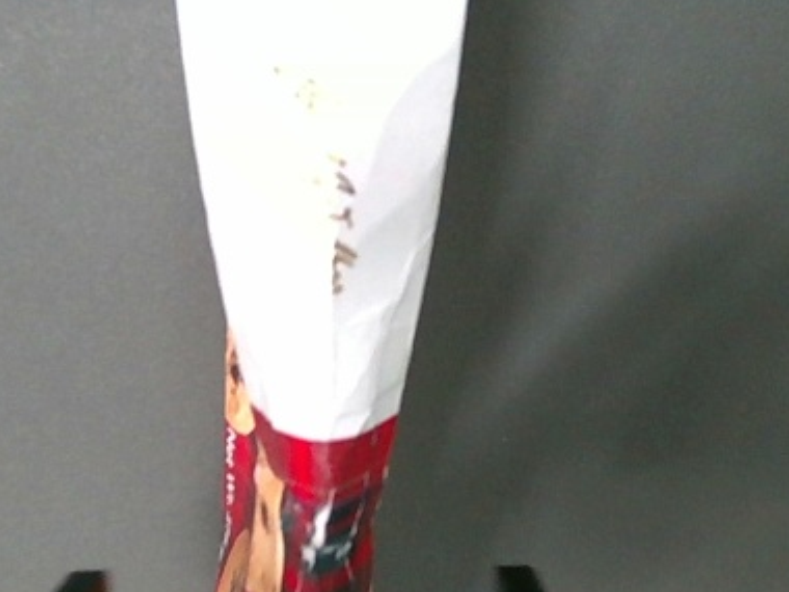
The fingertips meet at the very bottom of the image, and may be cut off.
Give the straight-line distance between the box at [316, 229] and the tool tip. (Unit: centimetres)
8.7 centimetres
